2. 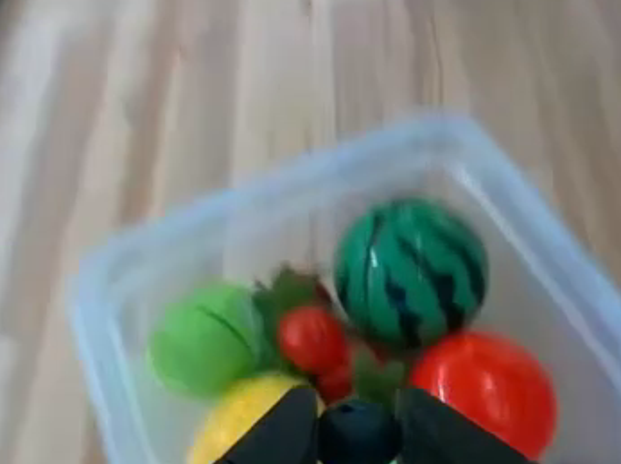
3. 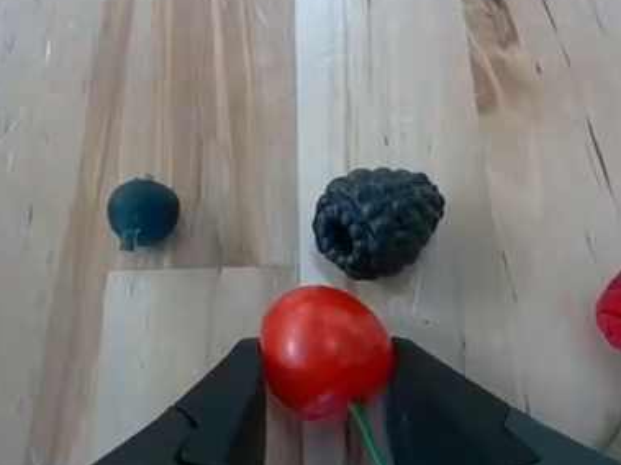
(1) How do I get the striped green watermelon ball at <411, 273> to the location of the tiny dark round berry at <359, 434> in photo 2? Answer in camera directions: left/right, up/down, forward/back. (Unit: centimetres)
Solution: Left 2.8 centimetres, down 3.6 centimetres, back 11.0 centimetres.
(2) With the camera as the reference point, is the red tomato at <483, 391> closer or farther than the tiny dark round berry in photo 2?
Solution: Farther.
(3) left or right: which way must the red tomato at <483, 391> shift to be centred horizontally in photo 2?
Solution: Left.
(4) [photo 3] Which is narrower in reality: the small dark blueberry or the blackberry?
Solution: The small dark blueberry.
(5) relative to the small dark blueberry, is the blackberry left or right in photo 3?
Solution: Right.
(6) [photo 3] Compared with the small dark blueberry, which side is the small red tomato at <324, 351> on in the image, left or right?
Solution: Right.
